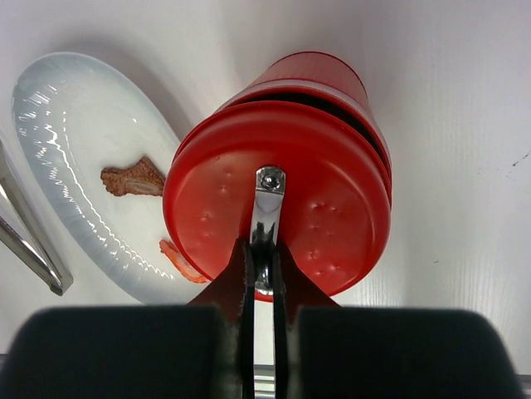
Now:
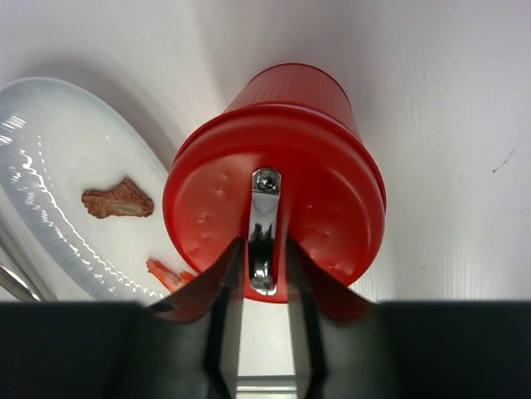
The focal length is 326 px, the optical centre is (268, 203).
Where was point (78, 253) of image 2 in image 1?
[95, 230]
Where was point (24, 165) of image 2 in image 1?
[49, 140]
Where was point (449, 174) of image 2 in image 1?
[466, 166]
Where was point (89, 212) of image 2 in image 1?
[107, 189]
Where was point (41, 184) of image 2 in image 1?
[63, 160]
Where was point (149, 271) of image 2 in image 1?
[162, 251]
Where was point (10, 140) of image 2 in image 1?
[37, 115]
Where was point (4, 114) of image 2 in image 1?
[32, 88]
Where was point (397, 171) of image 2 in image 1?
[414, 161]
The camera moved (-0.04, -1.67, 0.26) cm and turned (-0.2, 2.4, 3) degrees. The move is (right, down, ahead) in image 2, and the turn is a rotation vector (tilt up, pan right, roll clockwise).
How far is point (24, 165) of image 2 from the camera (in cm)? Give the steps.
In image 1: (49, 140)
Lens distortion: small
With the camera's turn undone = (49, 140) rotated by (0.2, -2.4, -3) degrees = (25, 149)
Shift in y = 149 − 165 = -16 px
Pixels from centre = 149 − 203 = -54 px
Depth = (focal length × move down − pixels from centre × move ahead) ÷ shift = (326 × (-1.67) − (-54) × 0.26) ÷ (-16) = (-544.42 − (-14.04)) ÷ (-16) = -530.38 ÷ (-16) = 33.1 cm
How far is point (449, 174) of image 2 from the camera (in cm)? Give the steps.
In image 1: (466, 166)
Lens distortion: small
With the camera's turn undone = (466, 166) rotated by (0.2, -2.4, -3) degrees = (446, 156)
Shift in y = 156 − 174 = -18 px
Pixels from centre = 156 − 203 = -47 px
Depth = (focal length × move down − pixels from centre × move ahead) ÷ shift = (326 × (-1.67) − (-47) × 0.26) ÷ (-18) = (-544.42 − (-12.22)) ÷ (-18) = -532.2 ÷ (-18) = 29.6 cm
